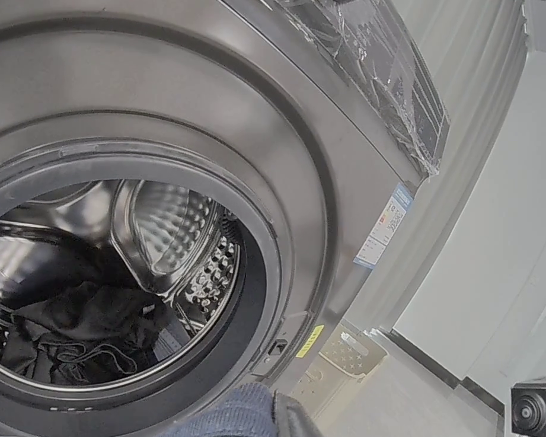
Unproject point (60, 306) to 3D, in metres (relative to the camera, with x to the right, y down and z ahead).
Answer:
(-0.305, 0.124, 0.375)

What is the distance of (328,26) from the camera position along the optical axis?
7.78 inches

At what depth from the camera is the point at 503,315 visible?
1.943 meters

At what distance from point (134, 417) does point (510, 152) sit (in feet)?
9.472

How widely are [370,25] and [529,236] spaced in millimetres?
2568

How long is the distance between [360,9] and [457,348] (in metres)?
2.585

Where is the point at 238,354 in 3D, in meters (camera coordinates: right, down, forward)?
(-0.039, 0.153, 0.325)

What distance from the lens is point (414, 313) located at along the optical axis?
2324mm

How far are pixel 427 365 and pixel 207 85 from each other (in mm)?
2652

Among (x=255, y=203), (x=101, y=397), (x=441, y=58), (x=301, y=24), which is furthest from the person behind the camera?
(x=441, y=58)

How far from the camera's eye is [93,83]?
145 millimetres

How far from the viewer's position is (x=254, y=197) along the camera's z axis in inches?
9.50

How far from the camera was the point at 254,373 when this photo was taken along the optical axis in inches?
13.97

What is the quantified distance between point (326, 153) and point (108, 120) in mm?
172

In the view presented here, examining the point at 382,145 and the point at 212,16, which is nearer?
the point at 212,16

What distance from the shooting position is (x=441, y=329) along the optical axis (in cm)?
216.8

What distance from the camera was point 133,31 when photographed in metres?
0.141

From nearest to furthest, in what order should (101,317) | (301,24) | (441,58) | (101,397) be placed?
1. (301,24)
2. (101,397)
3. (101,317)
4. (441,58)

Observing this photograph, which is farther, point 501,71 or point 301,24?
point 501,71

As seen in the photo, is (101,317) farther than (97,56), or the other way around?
(101,317)

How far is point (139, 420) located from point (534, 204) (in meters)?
2.771

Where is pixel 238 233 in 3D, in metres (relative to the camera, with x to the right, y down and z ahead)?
(-0.034, 0.015, 0.304)

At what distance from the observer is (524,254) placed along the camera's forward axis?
1.945 metres
